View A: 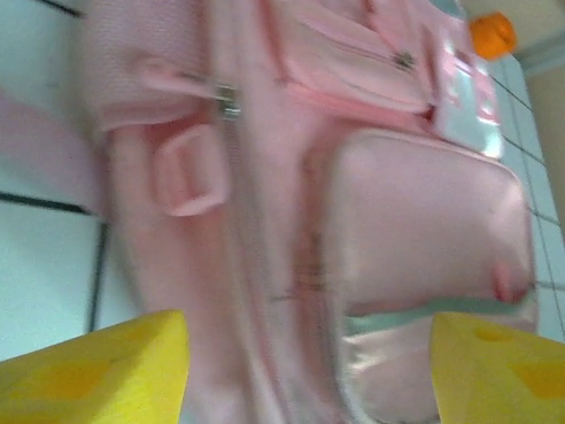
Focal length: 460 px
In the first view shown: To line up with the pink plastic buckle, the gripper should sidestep left.
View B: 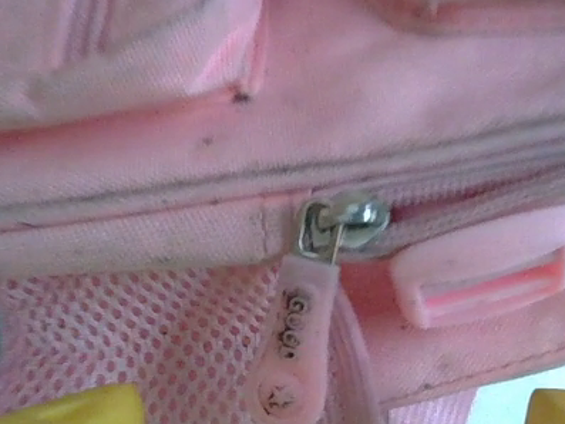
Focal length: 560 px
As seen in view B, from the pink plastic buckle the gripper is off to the left.
